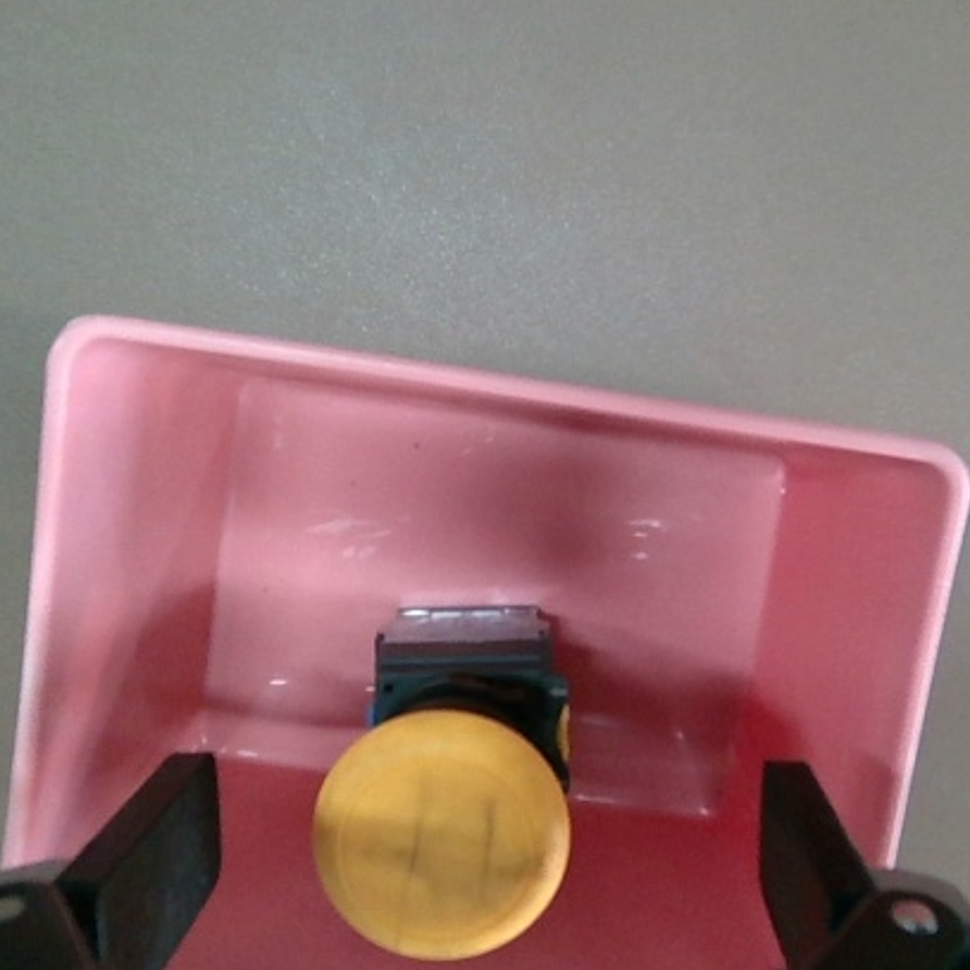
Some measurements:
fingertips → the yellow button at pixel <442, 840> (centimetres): 2.7
